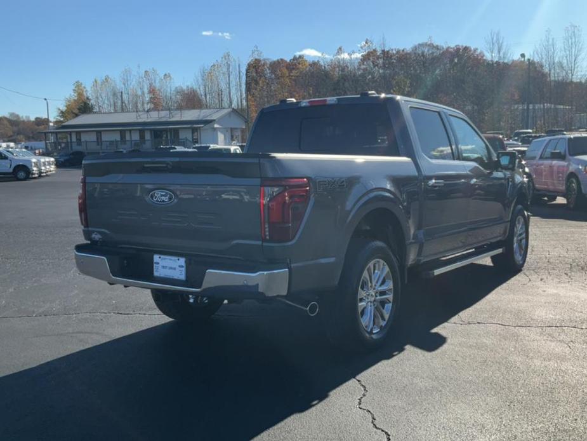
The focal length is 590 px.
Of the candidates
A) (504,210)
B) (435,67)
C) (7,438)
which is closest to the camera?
(7,438)

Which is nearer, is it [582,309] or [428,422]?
[428,422]

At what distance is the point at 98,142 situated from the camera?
209 ft

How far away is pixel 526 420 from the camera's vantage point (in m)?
3.66

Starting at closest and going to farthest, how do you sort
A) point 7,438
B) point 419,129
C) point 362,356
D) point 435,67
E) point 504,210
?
1. point 7,438
2. point 362,356
3. point 419,129
4. point 504,210
5. point 435,67

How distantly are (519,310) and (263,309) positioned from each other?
2.65 meters

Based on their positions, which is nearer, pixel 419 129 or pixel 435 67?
pixel 419 129

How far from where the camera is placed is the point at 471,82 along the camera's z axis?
1884 inches

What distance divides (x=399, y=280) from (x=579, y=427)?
6.52ft

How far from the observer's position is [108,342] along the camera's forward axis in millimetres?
5277

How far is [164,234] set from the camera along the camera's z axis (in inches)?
173

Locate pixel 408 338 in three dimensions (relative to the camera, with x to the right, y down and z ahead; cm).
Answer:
(103, 105, 527)

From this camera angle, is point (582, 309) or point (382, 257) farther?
point (582, 309)

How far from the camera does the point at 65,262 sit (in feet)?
29.2

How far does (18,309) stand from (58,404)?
2795 millimetres

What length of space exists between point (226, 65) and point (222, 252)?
2989 inches

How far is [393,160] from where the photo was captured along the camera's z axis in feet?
16.8

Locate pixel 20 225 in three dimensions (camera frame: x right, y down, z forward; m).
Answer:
(-6.09, 0.12, 13.14)

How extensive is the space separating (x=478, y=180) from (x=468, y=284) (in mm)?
1355

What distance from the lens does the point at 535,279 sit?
743 cm

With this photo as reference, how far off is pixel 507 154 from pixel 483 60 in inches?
1911

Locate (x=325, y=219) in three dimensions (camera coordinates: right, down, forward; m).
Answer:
(0.23, -0.01, 4.20)

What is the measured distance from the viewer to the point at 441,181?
19.0ft
